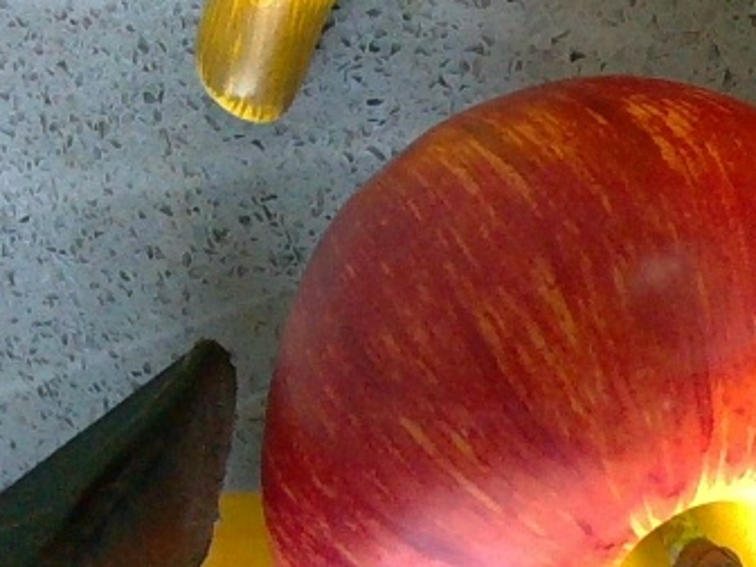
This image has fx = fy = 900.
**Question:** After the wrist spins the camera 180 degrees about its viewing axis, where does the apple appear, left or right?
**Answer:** Left

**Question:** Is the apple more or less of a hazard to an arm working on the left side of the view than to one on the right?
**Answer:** Less

